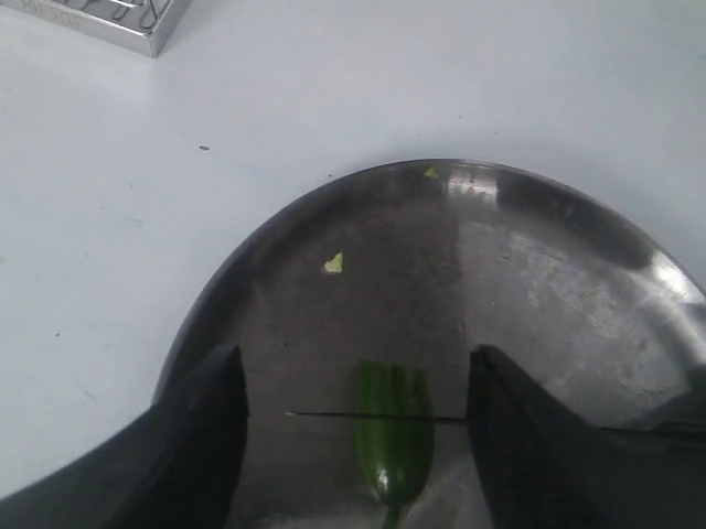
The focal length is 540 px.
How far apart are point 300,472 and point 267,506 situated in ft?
0.055

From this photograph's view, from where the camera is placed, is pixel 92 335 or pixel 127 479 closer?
pixel 127 479

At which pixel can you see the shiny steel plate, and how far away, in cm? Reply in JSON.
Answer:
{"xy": [541, 254], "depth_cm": 26.9}

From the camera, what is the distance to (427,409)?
21.6 cm

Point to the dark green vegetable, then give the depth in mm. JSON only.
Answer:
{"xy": [394, 435], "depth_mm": 202}

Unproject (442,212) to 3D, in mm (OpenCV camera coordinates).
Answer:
(45, -14, 268)

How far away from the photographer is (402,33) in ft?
1.076

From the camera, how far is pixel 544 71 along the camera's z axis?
332 mm

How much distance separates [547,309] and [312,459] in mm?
128

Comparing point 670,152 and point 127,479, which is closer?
point 127,479

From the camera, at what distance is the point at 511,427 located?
92mm

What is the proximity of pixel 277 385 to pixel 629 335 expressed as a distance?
6.53 inches

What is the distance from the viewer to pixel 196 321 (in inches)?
8.67

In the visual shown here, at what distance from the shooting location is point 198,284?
0.234 metres

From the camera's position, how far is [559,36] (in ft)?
1.144

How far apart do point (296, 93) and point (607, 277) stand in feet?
0.606

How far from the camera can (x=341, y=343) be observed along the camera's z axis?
236 mm

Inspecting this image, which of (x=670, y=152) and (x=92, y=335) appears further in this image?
(x=670, y=152)

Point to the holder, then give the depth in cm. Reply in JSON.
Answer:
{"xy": [110, 17], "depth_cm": 28.0}

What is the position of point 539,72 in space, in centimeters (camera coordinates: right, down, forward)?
(11.4, -10.2, 33.1)
